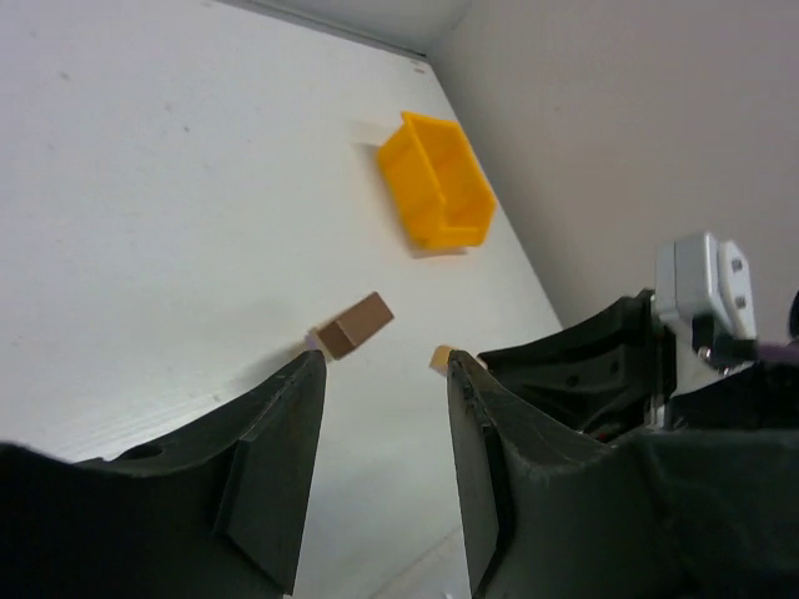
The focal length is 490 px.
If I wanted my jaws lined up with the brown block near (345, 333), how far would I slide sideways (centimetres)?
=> left: 3.9
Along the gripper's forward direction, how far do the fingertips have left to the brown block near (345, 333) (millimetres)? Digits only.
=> 142
